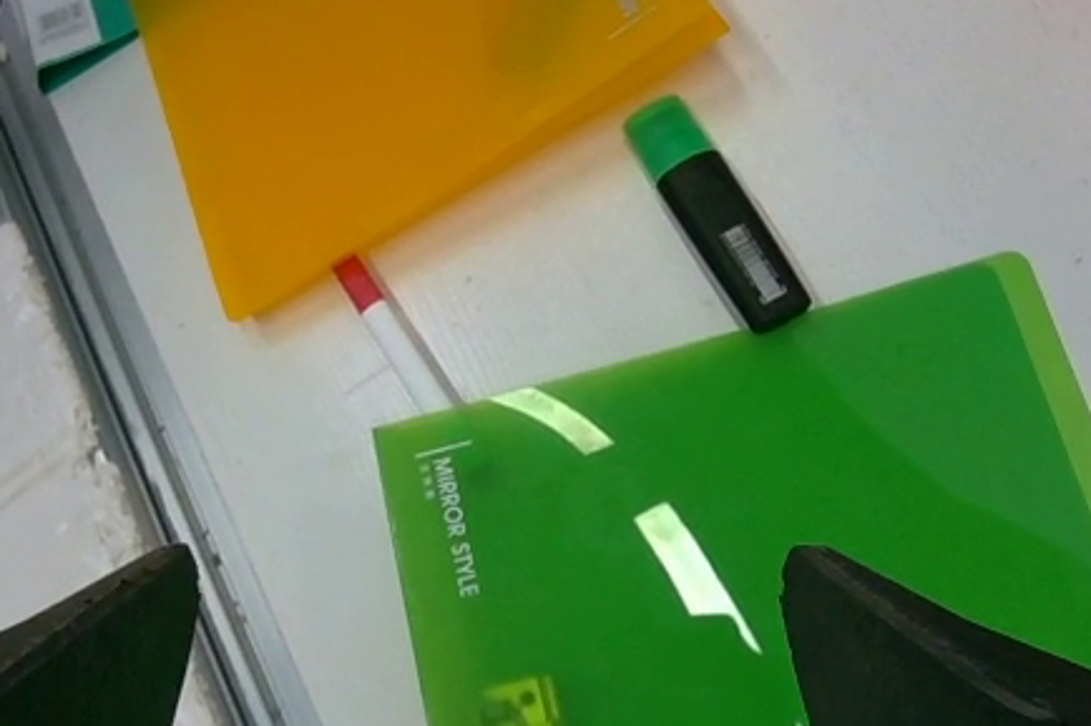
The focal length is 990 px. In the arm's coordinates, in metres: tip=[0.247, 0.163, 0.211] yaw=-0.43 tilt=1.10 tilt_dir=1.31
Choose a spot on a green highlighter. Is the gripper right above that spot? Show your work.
Green highlighter: pixel (720, 224)
Where the gripper would land: (689, 616)
Error right in the image ≈ 0.020 m
Error up in the image ≈ 0.143 m
Image right, in the arm's axes = (cos(yaw), sin(yaw)) = (cos(-0.43), sin(-0.43)) = (0.909, -0.417)
Image up, in the arm's axes = (-sin(yaw), cos(yaw)) = (0.417, 0.909)
Move = error right × image right + error up × image up = 0.020 × (0.909, -0.417) + 0.143 × (0.417, 0.909) = (0.078, 0.122) m
Target = tip + move = (0.247, 0.163) + (0.078, 0.122) = (0.325, 0.285) m
Distance to move = √(0.078² + 0.122²) = 0.145 m
Lined up (within 0.02 m)? 0.145 ≥ 0.02, so no
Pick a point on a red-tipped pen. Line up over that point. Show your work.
Red-tipped pen: pixel (393, 335)
Where the gripper would land: (689, 616)
Error right in the image ≈ -0.117 m
Error up in the image ≈ 0.118 m
Image right, in the arm's axes = (cos(yaw), sin(yaw)) = (cos(-0.43), sin(-0.43)) = (0.909, -0.417)
Image up, in the arm's axes = (-sin(yaw), cos(yaw)) = (0.417, 0.909)
Move = error right × image right + error up × image up = -0.117 × (0.909, -0.417) + 0.118 × (0.417, 0.909) = (-0.057, 0.156) m
Target = tip + move = (0.247, 0.163) + (-0.057, 0.156) = (0.190, 0.319) m
Distance to move = √((-0.057)² + 0.156²) = 0.166 m
Already lined up (within 0.02 m)? 0.166 ≥ 0.02, so no
